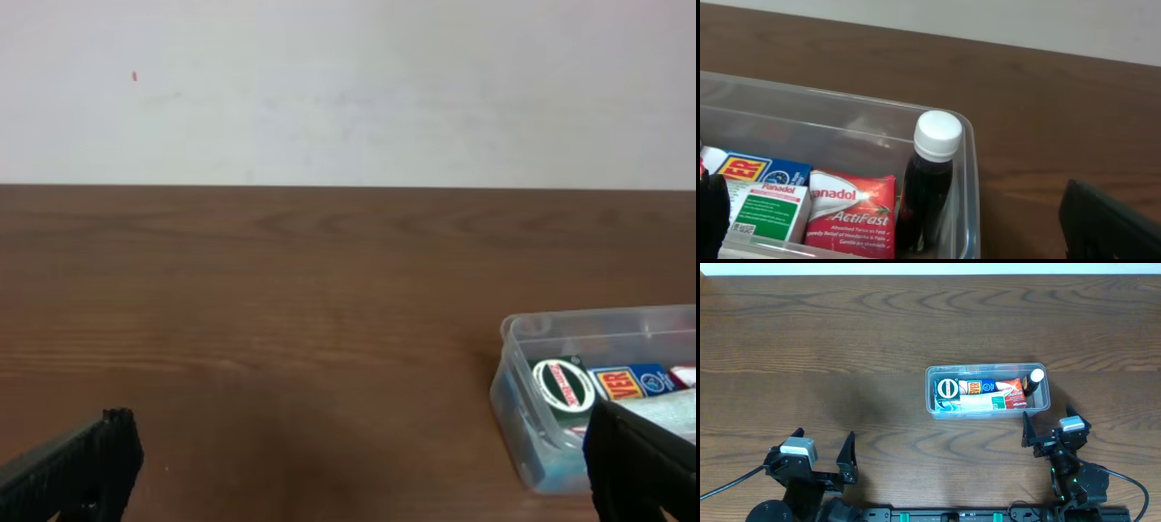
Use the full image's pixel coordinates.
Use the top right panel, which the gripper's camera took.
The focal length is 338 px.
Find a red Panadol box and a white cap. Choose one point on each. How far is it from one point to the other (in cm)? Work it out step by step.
Red Panadol box: pixel (851, 213), depth: about 23.6 cm
White cap: pixel (938, 135), depth: about 20.4 cm
Gap across the image: about 8.3 cm
Depth gap = 23.6 - 20.4 = 3.2 cm
Total distance = sqrt(gap across the image^2 + depth gap^2) = sqrt(8.3^2 + 3.2^2) = 8.9 cm
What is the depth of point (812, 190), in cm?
25.3
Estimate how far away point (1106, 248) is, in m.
0.078
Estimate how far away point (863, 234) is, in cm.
22.4
